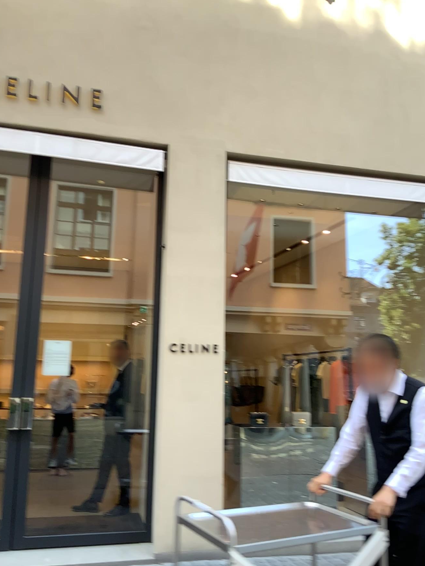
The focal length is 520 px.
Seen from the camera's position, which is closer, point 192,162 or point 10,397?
point 10,397

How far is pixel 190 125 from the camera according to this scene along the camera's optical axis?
4938 millimetres

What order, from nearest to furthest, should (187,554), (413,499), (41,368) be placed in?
1. (413,499)
2. (187,554)
3. (41,368)

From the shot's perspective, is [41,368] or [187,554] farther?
[41,368]

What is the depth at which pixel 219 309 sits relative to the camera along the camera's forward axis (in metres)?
4.58

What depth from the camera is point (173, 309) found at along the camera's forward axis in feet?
14.7

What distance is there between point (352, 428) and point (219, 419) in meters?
1.72

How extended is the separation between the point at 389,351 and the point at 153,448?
90.8 inches

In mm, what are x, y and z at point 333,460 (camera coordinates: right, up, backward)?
(695, -1021, -2947)

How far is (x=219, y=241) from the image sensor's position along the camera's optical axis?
4.69 m

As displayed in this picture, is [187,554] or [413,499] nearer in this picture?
[413,499]

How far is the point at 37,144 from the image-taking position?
440cm

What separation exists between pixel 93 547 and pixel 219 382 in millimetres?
1651

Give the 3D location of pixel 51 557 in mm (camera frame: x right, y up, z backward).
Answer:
(-1237, -2115, -3966)

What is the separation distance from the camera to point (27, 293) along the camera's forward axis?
14.5ft

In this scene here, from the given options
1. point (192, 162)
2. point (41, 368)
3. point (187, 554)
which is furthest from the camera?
point (192, 162)

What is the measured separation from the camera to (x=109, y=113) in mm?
4774

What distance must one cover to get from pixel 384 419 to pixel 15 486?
298cm

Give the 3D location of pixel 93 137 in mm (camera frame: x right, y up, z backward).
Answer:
(-1033, 1257, -4510)

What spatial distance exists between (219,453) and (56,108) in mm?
3353

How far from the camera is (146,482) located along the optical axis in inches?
166

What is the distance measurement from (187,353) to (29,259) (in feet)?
5.25

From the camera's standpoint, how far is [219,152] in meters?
4.89
